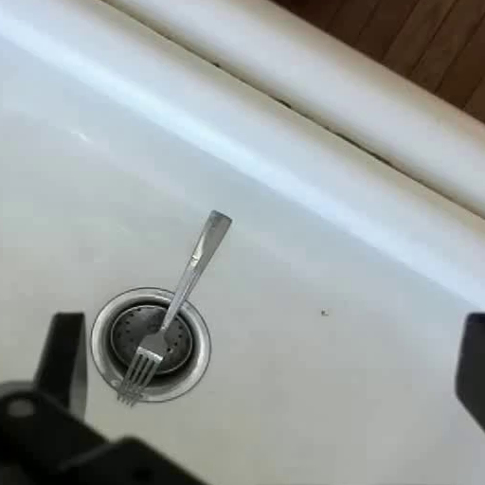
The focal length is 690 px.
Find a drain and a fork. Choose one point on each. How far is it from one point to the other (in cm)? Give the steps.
Drain: at (133, 313), depth ≈ 64.7 cm
Fork: at (153, 348), depth ≈ 65.2 cm
Offset in the image plane ≈ 3.9 cm
Depth offset = 65.2 − 64.7 = 0.5 cm
Total distance = √(offset in the image plane² + depth offset²) = √(3.9² + 0.5²) = 3.9 cm
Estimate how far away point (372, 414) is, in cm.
62.3
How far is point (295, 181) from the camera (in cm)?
40.3
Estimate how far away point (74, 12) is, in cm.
40.3
